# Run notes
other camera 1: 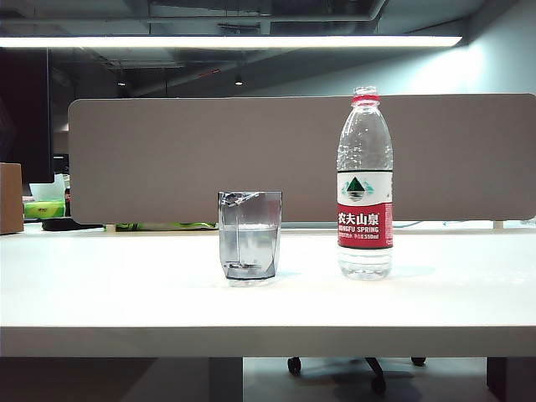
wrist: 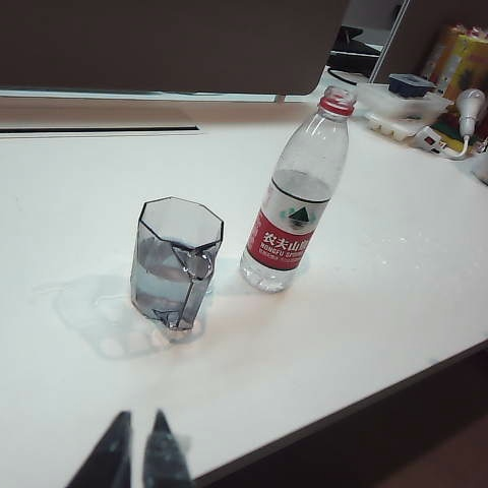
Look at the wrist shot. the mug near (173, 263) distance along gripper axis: 28.0 cm
